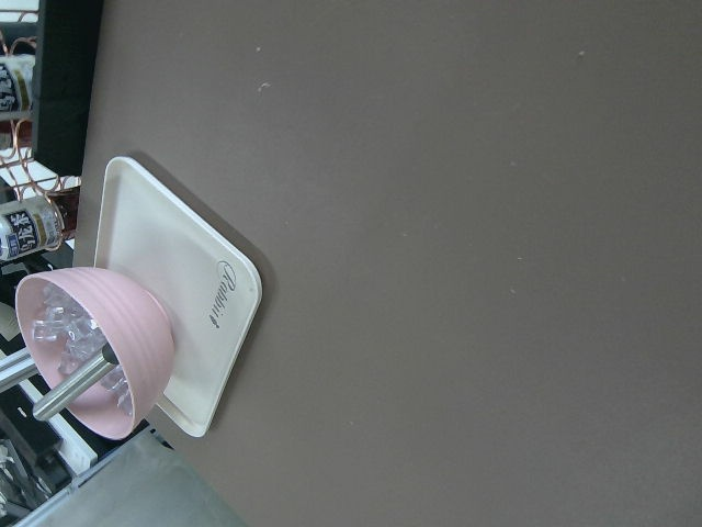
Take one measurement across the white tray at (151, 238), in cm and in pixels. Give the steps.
Real span: about 25.6 cm
Opposite edges: (126, 157), (227, 381)
Span in pixels = sqrt((227 - 126)^2 + (381 - 157)^2) = 246 px
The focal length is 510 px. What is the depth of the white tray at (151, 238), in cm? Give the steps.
Depth = focal length * real span / span in pixels = 510 * 25.6 / 246 = 53.1 cm
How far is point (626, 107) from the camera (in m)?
0.275
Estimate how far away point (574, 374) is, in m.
0.350
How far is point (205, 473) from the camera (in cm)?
68.9
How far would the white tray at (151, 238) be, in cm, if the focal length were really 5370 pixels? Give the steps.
Depth = focal length * real span / span in pixels = 5370 * 25.6 / 246 = 558.8 cm
